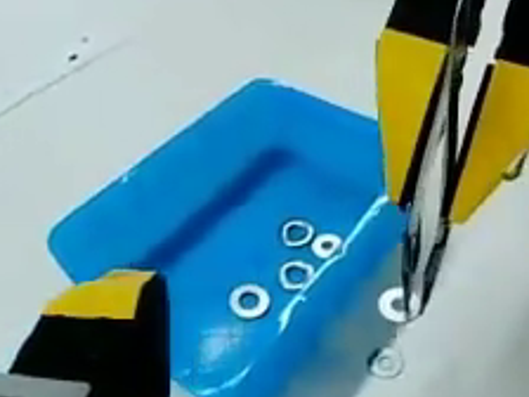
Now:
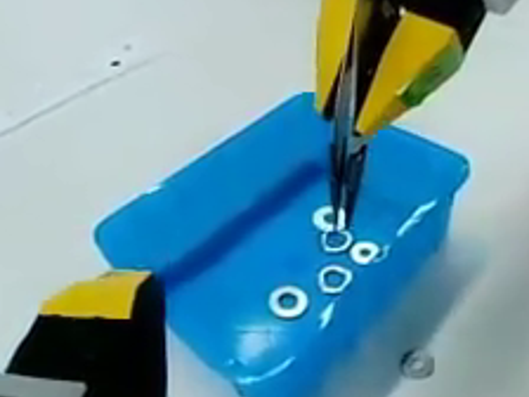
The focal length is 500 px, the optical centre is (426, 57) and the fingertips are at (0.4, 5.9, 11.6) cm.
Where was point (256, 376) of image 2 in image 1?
[217, 382]
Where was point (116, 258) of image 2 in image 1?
[71, 260]
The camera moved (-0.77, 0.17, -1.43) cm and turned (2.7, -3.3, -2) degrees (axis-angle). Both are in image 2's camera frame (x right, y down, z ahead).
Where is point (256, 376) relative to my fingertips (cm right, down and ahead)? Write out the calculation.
In image 1: (217, 382)
Lens distortion: too large to triangulate
Depth by eye: about 14.5 cm
Right of the camera: about -6.1 cm
Down from the camera: about 11.5 cm
Offset = (right, down, depth) - fingertips = (-6.1, 11.5, 14.5) - (0.4, 5.9, 11.6) = (-6.5, 5.6, 2.9) cm
Would closing now pinch that exact spot? no
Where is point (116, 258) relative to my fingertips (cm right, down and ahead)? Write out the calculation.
In image 1: (71, 260)
Lens distortion: too large to triangulate
Depth by eye: about 19.1 cm
Right of the camera: about -14.8 cm
Down from the camera: about 9.6 cm
Offset = (right, down, depth) - fingertips = (-14.8, 9.6, 19.1) - (0.4, 5.9, 11.6) = (-15.2, 3.7, 7.5) cm
Would closing now pinch that exact spot? no
